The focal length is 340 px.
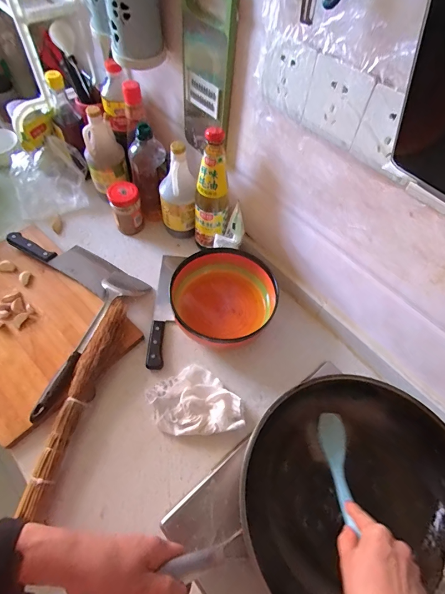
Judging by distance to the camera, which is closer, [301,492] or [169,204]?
[301,492]

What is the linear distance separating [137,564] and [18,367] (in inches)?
16.31

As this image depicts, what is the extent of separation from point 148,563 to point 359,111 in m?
0.547

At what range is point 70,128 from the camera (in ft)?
2.707

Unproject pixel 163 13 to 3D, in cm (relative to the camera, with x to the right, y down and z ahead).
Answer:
(-10.0, -48.3, 57.2)

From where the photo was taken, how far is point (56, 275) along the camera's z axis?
0.696 metres

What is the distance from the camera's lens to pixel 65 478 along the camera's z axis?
52.3 centimetres

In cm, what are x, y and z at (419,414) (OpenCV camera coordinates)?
(29.2, 17.4, 49.9)

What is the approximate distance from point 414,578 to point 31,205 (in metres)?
0.925

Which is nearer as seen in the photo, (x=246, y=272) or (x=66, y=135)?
(x=246, y=272)

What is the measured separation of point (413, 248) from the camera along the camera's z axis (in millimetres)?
462

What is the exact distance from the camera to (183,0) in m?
0.511

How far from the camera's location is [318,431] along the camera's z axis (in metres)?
0.506

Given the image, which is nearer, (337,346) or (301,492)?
(301,492)

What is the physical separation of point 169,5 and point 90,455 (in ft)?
2.450

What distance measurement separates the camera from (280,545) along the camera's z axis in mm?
452

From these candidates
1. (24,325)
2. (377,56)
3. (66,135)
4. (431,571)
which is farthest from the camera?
(66,135)

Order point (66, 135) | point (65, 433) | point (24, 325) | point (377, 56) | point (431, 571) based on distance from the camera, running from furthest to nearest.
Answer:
point (66, 135), point (24, 325), point (65, 433), point (431, 571), point (377, 56)

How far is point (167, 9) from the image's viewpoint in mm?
563

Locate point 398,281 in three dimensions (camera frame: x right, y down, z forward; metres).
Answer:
(0.269, -0.024, 0.513)

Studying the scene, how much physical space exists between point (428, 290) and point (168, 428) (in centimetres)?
45.3

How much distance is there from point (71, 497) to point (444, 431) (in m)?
0.559

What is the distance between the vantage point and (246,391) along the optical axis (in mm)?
621
